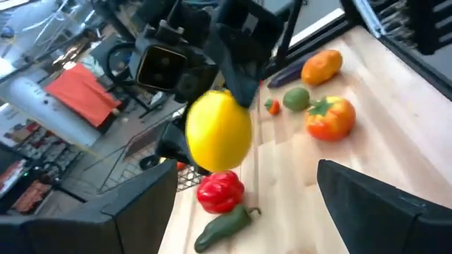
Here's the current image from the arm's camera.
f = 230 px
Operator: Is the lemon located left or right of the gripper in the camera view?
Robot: left
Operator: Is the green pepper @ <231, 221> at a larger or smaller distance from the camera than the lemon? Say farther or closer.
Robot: farther
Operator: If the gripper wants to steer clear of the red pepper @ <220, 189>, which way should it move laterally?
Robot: right
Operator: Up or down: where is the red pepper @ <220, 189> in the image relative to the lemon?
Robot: down
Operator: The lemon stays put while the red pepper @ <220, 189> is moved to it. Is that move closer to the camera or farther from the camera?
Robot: closer
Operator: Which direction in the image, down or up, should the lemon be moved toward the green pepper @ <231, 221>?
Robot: down
